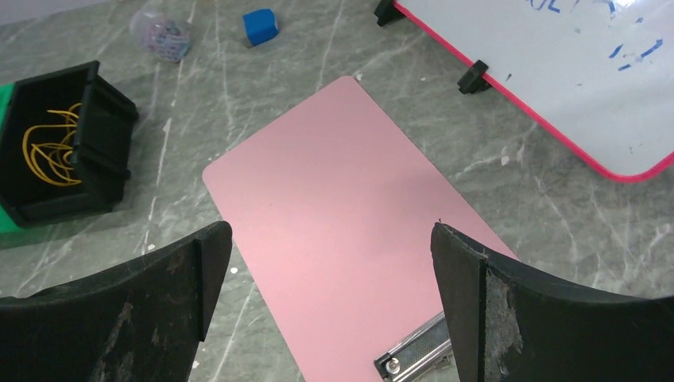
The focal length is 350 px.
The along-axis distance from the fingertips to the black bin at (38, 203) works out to 6.2 inches.
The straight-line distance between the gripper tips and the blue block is 16.1 inches.
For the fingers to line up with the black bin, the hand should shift 13.6 inches to the left.
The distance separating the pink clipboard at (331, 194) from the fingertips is 8.7 inches.
